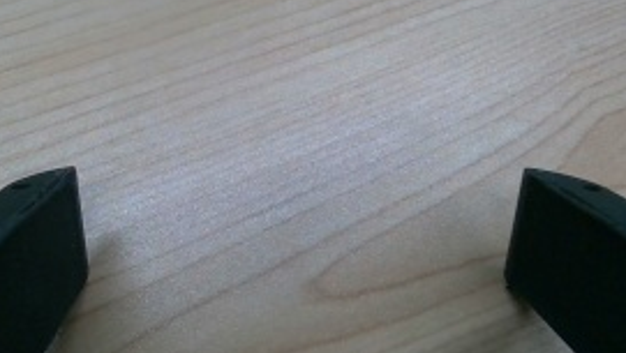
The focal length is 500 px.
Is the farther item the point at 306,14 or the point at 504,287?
the point at 306,14

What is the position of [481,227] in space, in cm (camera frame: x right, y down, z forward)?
(3.6, 1.1, 11.5)

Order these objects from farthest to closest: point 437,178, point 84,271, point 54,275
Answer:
1. point 437,178
2. point 84,271
3. point 54,275

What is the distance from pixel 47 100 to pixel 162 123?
1.16 inches

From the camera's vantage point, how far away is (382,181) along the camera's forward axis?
0.116 metres

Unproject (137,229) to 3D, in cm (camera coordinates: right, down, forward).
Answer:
(-3.8, 1.1, 10.4)

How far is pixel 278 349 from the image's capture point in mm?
98

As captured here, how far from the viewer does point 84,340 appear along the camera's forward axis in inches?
3.70

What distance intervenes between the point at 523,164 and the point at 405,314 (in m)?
0.046

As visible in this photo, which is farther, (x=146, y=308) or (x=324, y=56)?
(x=324, y=56)

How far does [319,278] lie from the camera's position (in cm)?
10.5

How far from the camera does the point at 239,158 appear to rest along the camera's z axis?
114 mm

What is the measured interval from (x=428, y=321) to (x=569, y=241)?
34mm

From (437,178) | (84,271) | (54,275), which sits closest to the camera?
(54,275)

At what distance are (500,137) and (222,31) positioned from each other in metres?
0.073

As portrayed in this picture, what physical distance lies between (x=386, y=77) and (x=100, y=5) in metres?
0.078

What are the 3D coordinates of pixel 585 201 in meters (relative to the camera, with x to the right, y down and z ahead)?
(0.040, 0.004, 0.080)

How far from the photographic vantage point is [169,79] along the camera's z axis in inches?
4.77

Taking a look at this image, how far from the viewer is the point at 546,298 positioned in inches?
3.44

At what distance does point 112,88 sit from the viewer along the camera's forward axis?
0.118 meters

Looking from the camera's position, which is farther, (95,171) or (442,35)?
(442,35)

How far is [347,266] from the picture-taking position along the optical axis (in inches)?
4.21
